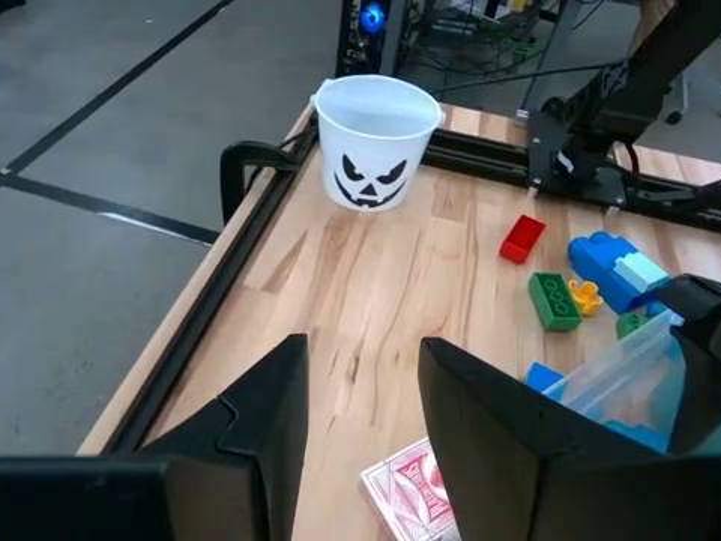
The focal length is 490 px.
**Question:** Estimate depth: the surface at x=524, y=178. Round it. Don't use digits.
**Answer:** Sixty-eight centimetres.

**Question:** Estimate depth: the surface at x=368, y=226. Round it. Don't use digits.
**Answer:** Sixty centimetres.

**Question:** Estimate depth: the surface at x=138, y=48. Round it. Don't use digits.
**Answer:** Two hundred sixty-five centimetres.

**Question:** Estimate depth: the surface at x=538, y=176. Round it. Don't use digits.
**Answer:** Sixty-eight centimetres.

